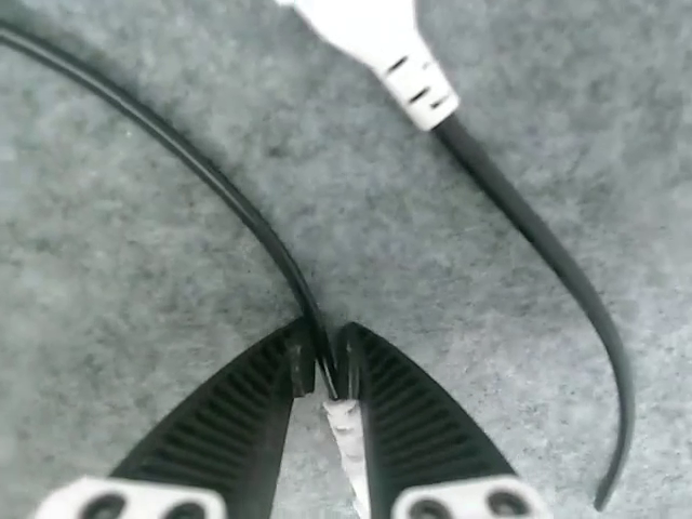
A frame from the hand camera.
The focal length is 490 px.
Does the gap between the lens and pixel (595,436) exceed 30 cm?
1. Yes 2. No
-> 2
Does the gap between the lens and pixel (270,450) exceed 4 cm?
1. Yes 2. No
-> 1
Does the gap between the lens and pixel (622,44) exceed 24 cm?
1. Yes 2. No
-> 2
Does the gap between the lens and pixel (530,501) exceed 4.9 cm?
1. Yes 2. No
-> 1
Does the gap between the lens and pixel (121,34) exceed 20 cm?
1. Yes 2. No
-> 2
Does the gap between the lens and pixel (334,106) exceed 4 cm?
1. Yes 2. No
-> 1
